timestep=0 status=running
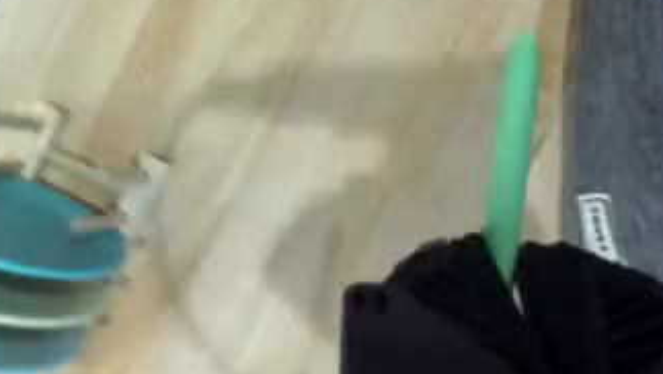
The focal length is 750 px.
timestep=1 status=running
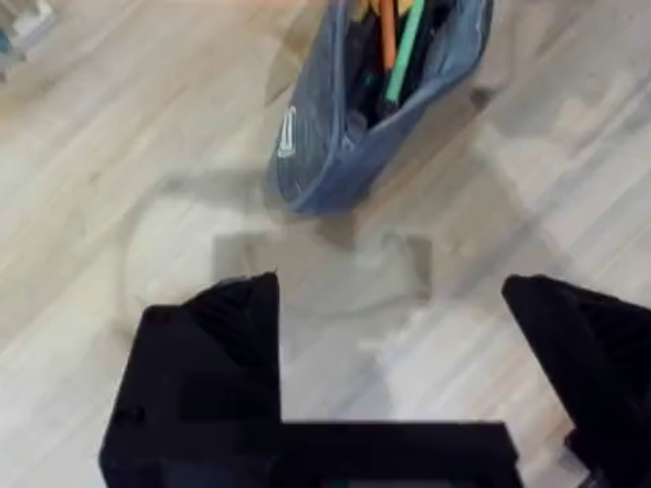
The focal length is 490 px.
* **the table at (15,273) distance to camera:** 15.8 inches
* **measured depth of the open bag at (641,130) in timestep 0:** 12.8 inches
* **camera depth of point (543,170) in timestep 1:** 18.5 inches
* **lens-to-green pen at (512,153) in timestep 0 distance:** 7.9 inches
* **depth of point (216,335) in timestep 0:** 16.4 inches
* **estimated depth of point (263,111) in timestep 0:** 16.4 inches
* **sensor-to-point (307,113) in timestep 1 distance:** 15.0 inches
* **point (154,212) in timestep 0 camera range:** 16.6 inches
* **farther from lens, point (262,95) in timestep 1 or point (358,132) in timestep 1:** Point (262,95) in timestep 1
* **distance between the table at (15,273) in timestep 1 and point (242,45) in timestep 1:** 11.0 inches
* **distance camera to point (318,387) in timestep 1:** 17.3 inches
